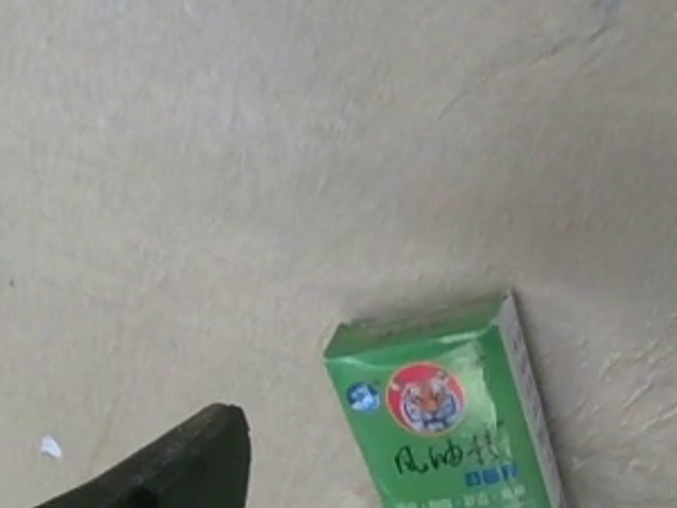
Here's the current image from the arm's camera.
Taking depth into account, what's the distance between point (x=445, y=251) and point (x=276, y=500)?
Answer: 3 in
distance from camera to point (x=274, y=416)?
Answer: 8 in
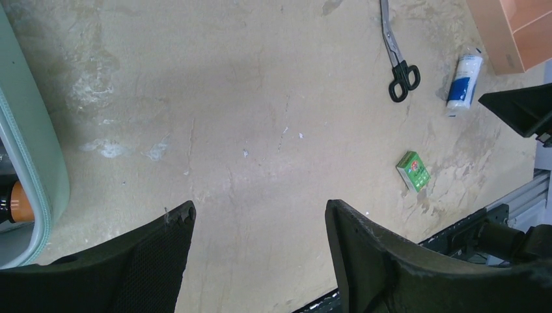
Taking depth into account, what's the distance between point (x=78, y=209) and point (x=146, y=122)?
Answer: 4 in
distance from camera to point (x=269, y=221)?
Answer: 13 in
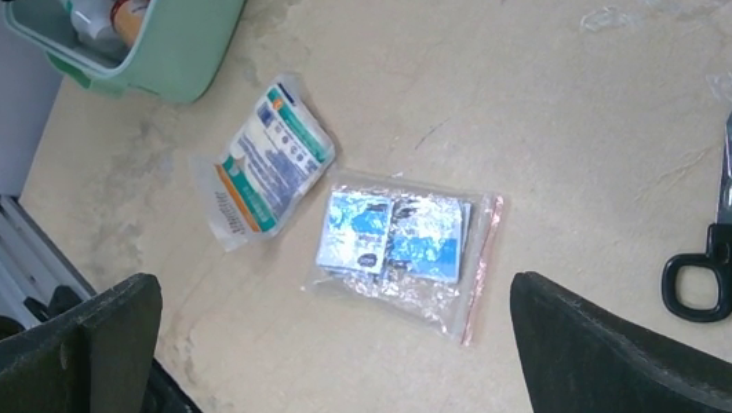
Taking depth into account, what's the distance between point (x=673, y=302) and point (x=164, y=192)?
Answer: 16 in
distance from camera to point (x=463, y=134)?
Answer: 15 in
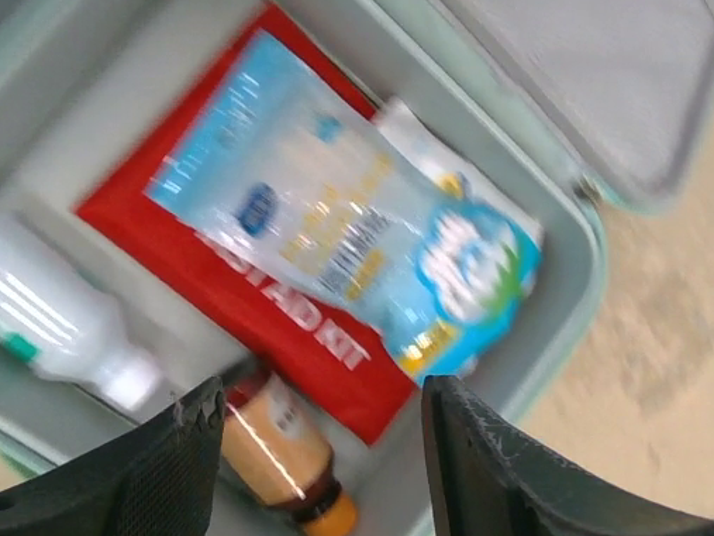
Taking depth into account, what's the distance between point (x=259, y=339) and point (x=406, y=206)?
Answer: 4 in
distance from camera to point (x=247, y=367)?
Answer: 12 in
